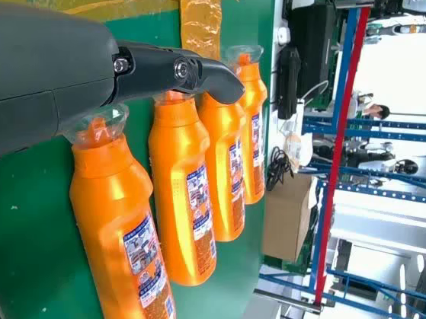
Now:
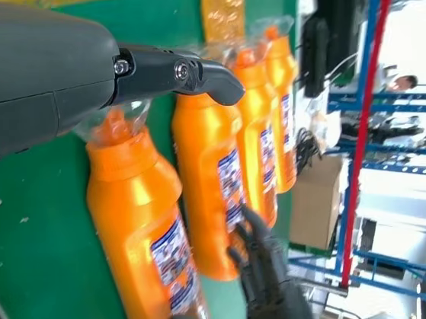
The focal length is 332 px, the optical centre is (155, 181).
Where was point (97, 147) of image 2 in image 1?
[81, 148]
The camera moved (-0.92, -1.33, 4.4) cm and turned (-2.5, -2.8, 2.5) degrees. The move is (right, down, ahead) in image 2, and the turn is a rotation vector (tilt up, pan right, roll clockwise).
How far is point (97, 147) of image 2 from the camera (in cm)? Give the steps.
In image 1: (81, 148)
Lens distortion: small
With the camera's turn undone = (81, 148) rotated by (2.5, 2.8, -2.5) degrees = (96, 137)
Disparity in y = 137 - 147 = -10 px
Pixels from centre = 137 - 181 = -44 px
Depth = (focal length × move down - pixels from centre × move ahead) / disparity = (332 × (-1.33) - (-44) × 4.4) / (-10) = (-441.56 - (-193.6)) / (-10) = -247.96 / (-10) = 24.8 cm
